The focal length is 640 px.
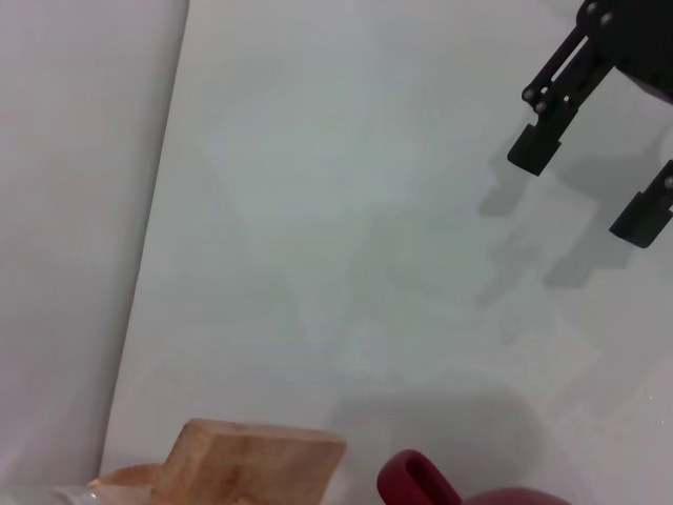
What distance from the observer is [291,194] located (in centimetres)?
37.0

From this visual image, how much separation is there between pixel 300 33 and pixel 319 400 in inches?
8.85

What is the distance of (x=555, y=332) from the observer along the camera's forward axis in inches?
11.84

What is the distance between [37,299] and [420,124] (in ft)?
0.848

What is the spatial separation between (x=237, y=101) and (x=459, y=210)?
6.45 inches

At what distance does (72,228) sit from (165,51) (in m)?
0.145

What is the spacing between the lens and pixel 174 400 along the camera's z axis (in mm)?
364

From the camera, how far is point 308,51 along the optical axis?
395 millimetres

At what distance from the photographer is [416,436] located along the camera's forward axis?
30.7 centimetres

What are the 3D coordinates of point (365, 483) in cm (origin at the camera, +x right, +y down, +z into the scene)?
(1.7, 11.0, 31.2)

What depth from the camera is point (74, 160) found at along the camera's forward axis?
42.5 centimetres

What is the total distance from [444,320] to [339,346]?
0.056m

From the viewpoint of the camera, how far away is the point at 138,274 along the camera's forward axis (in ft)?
1.399

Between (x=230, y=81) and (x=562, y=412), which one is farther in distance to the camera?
(x=230, y=81)

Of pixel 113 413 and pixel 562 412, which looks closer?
pixel 562 412

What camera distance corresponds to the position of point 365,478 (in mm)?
313

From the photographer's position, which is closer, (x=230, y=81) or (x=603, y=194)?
(x=603, y=194)

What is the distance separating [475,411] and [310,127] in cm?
18.5

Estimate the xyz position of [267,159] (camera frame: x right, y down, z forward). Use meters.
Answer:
(-0.037, -0.058, 0.384)

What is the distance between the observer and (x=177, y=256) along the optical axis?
0.392 m

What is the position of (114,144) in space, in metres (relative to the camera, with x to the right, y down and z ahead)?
(-0.146, -0.075, 0.436)
